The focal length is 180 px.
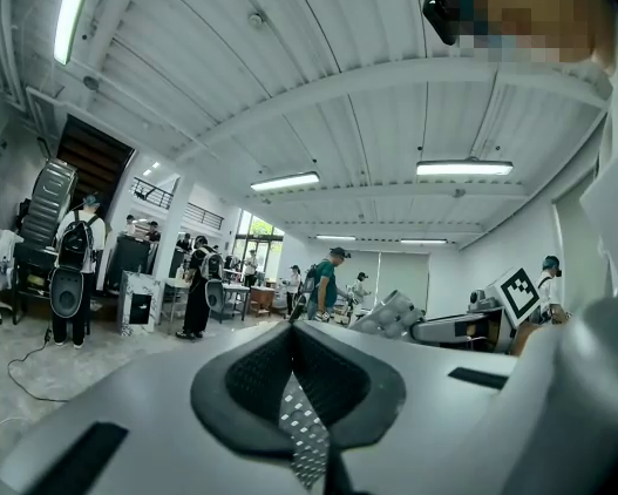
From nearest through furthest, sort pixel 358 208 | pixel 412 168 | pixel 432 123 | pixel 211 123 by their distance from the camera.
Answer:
1. pixel 432 123
2. pixel 211 123
3. pixel 412 168
4. pixel 358 208

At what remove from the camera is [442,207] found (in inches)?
129.78

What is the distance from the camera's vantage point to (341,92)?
47.38 inches

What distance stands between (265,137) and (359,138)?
4.003 ft

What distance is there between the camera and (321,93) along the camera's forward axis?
122.7 cm

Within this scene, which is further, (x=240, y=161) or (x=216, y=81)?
(x=240, y=161)

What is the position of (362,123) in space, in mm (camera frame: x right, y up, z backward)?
(642, 1370, -1711)

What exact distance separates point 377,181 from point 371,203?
2.860ft

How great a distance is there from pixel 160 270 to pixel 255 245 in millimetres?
2757

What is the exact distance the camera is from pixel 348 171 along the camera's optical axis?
2672mm

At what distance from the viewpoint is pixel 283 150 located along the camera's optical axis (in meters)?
2.314

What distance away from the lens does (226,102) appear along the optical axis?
147.0 centimetres

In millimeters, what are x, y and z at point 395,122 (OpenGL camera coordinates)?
(993, 1341, -1613)

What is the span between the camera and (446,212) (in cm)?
351.5

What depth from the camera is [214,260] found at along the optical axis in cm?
240.8

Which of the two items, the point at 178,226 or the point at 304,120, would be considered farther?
the point at 178,226

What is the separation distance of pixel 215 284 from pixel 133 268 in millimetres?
1430

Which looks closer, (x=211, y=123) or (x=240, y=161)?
(x=211, y=123)

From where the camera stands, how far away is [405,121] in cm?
156.9

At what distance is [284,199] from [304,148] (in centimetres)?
148.8

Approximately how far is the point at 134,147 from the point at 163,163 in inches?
21.91

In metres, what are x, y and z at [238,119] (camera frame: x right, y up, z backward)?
(-0.766, 1.463, -1.613)

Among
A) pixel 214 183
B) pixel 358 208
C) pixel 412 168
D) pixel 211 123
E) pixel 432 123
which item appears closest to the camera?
pixel 432 123
